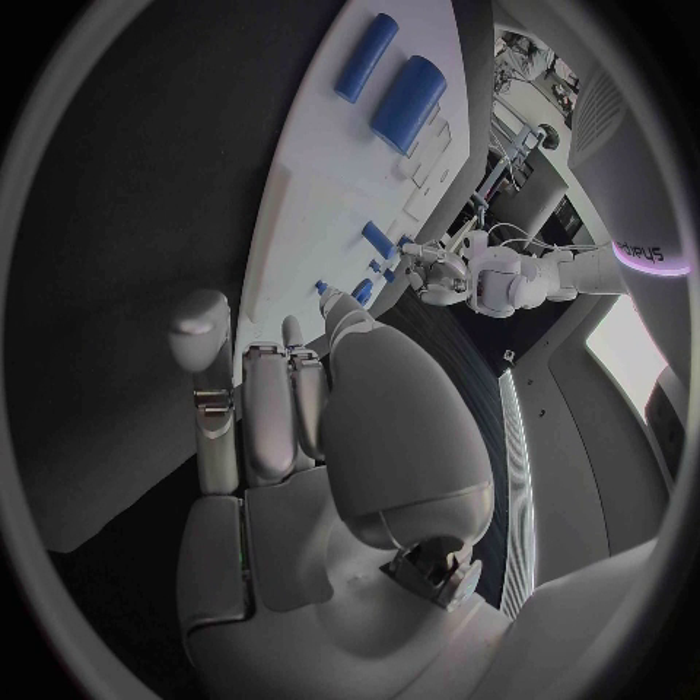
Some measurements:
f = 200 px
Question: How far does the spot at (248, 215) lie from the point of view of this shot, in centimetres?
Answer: ~11.1 centimetres

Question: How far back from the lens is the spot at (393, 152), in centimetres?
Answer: ~15.0 centimetres

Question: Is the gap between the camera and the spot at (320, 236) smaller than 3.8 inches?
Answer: nope

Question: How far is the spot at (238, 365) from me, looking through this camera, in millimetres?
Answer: ~198 millimetres

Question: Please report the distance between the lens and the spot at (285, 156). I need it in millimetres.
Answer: ~92 millimetres

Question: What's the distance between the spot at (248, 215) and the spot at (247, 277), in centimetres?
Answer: ~4.0 centimetres

